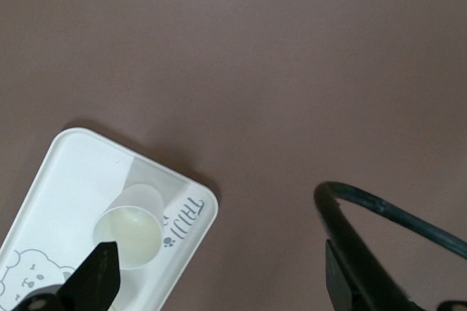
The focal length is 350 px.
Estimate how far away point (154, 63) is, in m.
0.416
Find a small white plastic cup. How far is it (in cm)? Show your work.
Pixel: (132, 220)
Endpoints: (111, 204), (159, 247)
Size in the image = √((159 − 111)² + (247 − 204)²) = 64 px
Physical size ≈ 7.0 cm
Distance from the camera = focal length × physical size / size in the image = 350 × 7.0 / 64 = 38.3 cm
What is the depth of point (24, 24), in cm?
39.2
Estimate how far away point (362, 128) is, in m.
0.460
